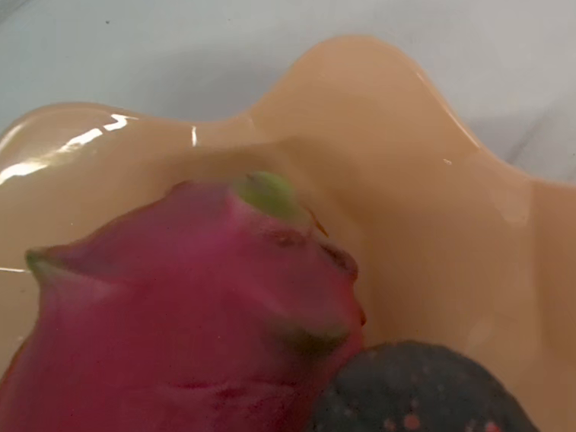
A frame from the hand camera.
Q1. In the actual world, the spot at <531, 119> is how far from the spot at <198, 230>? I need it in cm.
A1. 13.7 centimetres

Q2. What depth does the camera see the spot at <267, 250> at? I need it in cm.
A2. 13.3 centimetres

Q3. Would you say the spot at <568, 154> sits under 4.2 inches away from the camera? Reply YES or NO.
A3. NO

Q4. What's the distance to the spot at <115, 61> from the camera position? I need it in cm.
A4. 28.2 centimetres

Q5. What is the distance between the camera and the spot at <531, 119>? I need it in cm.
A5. 19.2 centimetres

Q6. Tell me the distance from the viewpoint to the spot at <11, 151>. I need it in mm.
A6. 177 millimetres

